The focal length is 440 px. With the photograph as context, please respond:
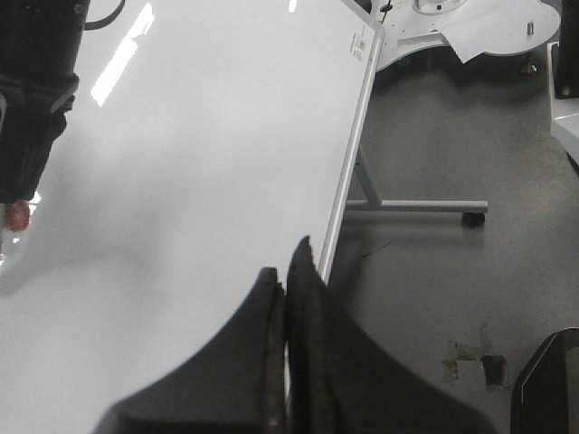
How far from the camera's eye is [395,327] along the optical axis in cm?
118.0

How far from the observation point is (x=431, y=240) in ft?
4.228

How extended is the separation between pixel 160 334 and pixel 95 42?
291 millimetres

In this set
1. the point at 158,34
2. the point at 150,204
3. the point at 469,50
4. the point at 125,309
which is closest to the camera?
the point at 125,309

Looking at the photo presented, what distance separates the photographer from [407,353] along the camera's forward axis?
1.129 m

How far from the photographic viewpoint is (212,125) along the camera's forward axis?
0.491 metres

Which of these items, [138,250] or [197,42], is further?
[197,42]

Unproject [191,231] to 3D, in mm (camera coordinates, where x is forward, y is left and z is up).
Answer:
(446, 99, -34)

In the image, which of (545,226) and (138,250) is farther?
(545,226)

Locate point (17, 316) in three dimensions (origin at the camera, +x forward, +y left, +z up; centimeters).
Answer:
(35.1, 21.4, -9.4)

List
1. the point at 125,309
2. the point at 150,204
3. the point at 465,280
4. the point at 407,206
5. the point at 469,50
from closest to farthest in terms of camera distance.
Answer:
the point at 125,309 → the point at 150,204 → the point at 465,280 → the point at 407,206 → the point at 469,50

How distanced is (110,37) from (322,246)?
0.331 metres

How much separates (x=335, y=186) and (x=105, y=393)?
0.355 m

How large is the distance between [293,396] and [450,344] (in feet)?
3.749

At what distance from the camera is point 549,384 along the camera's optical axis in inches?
34.19

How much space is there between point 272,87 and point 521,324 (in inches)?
35.33

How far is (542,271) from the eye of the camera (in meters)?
1.135

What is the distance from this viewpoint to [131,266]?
1.335ft

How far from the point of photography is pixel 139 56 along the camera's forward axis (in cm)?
46.5

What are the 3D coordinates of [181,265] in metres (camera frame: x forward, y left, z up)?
(0.431, 0.106, -0.066)

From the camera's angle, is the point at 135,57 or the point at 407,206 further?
the point at 407,206

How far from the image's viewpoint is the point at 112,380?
37.1cm

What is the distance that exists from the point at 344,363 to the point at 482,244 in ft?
4.165
